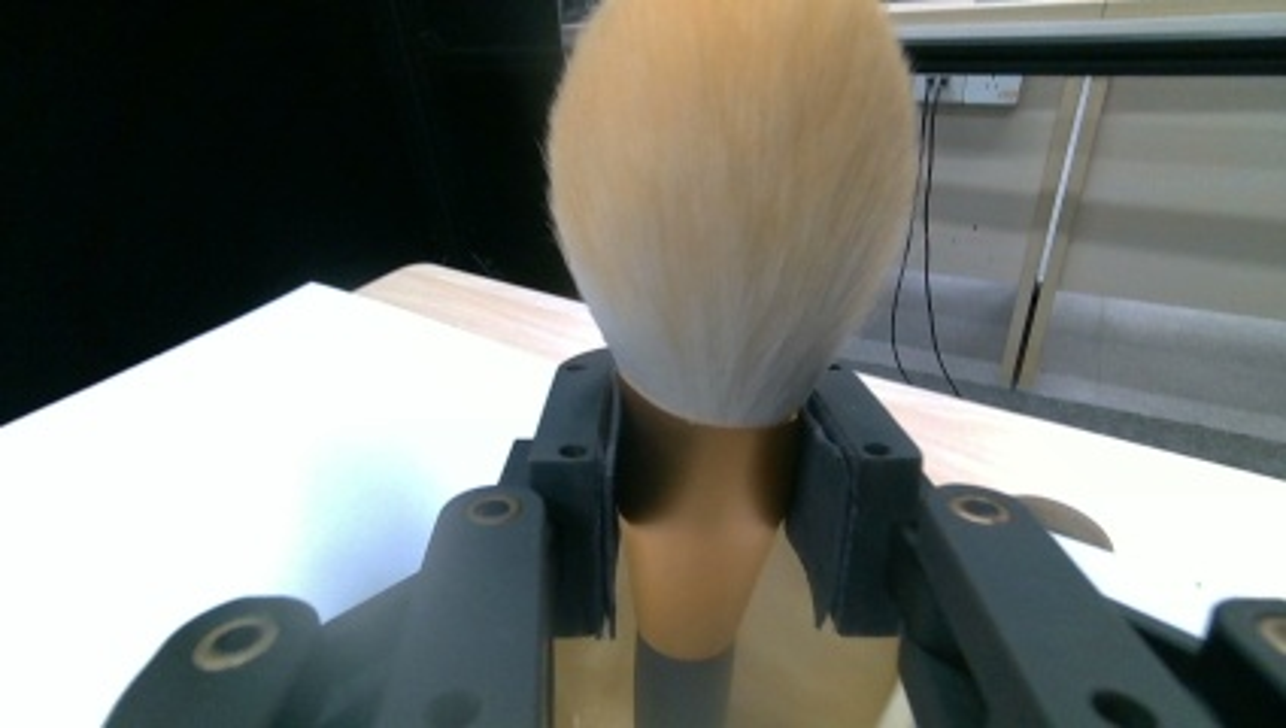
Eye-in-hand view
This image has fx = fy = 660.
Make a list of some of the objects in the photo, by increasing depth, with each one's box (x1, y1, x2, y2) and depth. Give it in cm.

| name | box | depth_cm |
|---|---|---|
| white board | [0, 285, 552, 725] | 36.3 |
| white power outlet | [913, 73, 1022, 106] | 115.2 |

